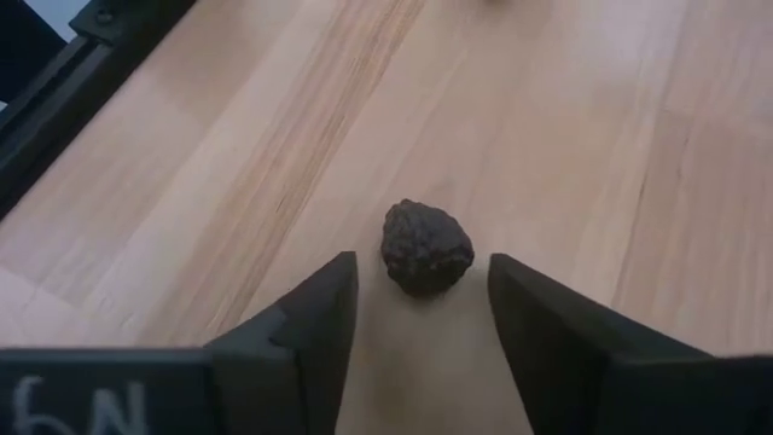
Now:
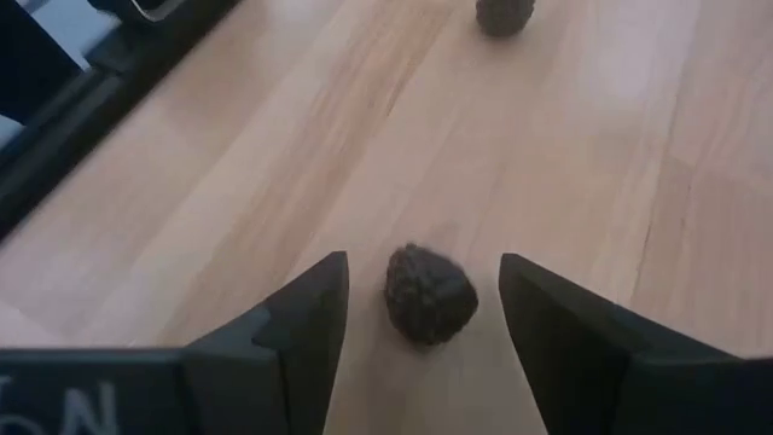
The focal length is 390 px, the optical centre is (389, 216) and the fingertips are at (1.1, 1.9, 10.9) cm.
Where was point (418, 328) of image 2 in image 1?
[415, 278]
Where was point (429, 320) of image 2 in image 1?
[425, 270]
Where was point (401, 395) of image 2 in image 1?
[400, 347]
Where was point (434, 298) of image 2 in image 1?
[429, 249]
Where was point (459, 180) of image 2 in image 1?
[454, 139]
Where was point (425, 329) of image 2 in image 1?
[422, 282]
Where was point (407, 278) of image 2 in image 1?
[403, 233]
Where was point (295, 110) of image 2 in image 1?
[287, 73]
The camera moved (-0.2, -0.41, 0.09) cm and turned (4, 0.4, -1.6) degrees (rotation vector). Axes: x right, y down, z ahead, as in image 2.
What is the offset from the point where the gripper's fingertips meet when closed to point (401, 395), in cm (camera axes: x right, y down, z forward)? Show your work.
In image 1: (400, 347)
Lens distortion: small
With the camera's turn undone = (400, 347) rotated by (-4, -0.4, 1.6) degrees = (393, 378)
Disparity in y = 378 − 395 = -17 px
Pixels from centre = 378 − 216 = 162 px
Depth = (focal length × move down − pixels from centre × move ahead) ÷ disparity = (390 × (-0.41) − 162 × 0.09) ÷ (-17) = (-159.9 − 14.58) ÷ (-17) = -174.48 ÷ (-17) = 10.3 cm
Right of the camera = (x − centre x) × depth ÷ focal length = (401 − 389) × 10.3 ÷ 390 = 0.3 cm
Down from the camera = (y − centre y) × depth ÷ focal length = (395 − 216) × 10.3 ÷ 390 = 4.7 cm
Offset = (right, down, depth) − fingertips = (0.3, 4.7, 10.3) − (1.1, 1.9, 10.9) = (-0.8, 2.8, -0.6) cm
If I closed now, would that point be between the fingertips? no
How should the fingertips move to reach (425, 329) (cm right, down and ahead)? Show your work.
In image 1: (422, 282)
Lens distortion: small
With the camera's turn undone = (422, 282) rotated by (-4, -0.4, 1.6) degrees = (417, 311)
Disparity in y = 311 − 329 = -18 px
Pixels from centre = 311 − 216 = 95 px
Depth = (focal length × move down − pixels from centre × move ahead) ÷ disparity = (390 × (-0.41) − 95 × 0.09) ÷ (-18) = (-159.9 − 8.55) ÷ (-18) = -168.45 ÷ (-18) = 9.4 cm
Right of the camera = (x − centre x) × depth ÷ focal length = (425 − 389) × 9.4 ÷ 390 = 0.9 cm
Down from the camera = (y − centre y) × depth ÷ focal length = (329 − 216) × 9.4 ÷ 390 = 2.7 cm
Offset = (right, down, depth) − fingertips = (0.9, 2.7, 9.4) − (1.1, 1.9, 10.9) = (-0.2, 0.8, -1.5) cm
If I closed now, would that point be between the fingertips? yes
